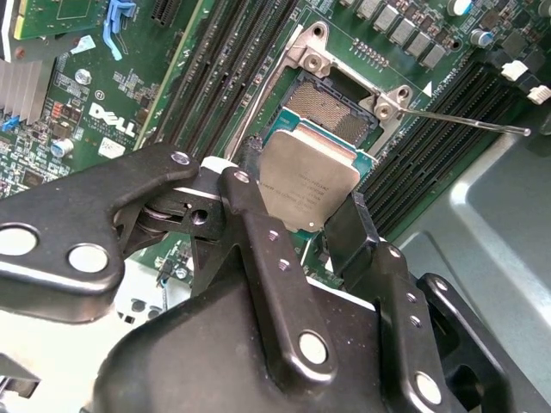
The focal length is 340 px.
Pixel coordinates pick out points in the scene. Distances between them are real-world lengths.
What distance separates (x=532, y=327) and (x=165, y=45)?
20.8 centimetres

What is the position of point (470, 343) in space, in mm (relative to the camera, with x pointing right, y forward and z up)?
(56, 97, -40)

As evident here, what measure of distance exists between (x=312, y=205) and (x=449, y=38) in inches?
4.30

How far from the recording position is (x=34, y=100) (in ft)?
0.576

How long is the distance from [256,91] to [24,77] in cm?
11.6

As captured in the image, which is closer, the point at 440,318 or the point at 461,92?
the point at 440,318

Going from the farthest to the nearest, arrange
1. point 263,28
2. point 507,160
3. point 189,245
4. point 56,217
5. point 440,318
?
point 189,245 → point 507,160 → point 263,28 → point 440,318 → point 56,217

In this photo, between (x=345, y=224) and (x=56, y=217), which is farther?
(x=345, y=224)

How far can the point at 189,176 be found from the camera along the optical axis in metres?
0.101

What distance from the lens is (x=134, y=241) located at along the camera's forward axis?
0.098 meters

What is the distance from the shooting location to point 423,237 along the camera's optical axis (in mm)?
214

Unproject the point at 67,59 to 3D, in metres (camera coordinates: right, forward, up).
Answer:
(-0.107, 0.174, 0.074)

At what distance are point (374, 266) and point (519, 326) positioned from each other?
0.079 meters

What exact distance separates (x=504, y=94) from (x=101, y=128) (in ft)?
0.728

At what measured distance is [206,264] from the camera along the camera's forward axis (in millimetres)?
101

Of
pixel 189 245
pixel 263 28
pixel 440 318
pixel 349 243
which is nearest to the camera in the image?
pixel 440 318

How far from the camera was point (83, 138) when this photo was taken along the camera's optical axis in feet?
0.645

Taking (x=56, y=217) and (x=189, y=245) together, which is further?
(x=189, y=245)

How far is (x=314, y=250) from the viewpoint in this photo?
0.239 metres

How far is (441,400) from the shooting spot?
6.6cm

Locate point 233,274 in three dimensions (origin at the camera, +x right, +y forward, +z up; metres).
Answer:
(-0.009, 0.079, -0.016)

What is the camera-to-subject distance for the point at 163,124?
0.186 meters

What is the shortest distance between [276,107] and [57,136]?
12.5 centimetres
